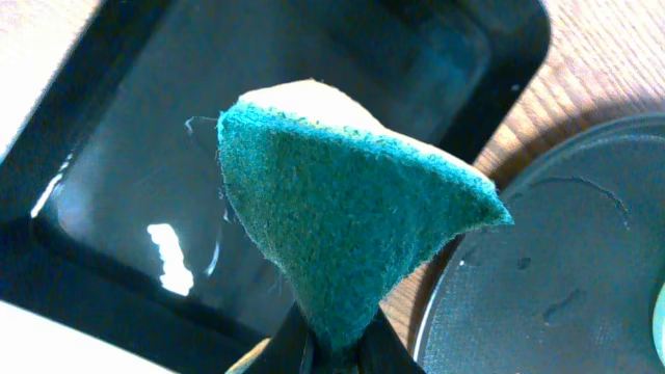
Estimate the distance from the camera to the point at [265, 299]. Answer in m. Round it. Use a full sentence.
From the viewpoint of this photo, the point at [265, 299] is 0.22 m away.
How distant is the green sponge located at [343, 224] from the point at [33, 337]? Answer in m. Round it. Use a full sentence.
Between the point at [33, 337] and the green sponge located at [343, 224], the distance is 0.24 m.
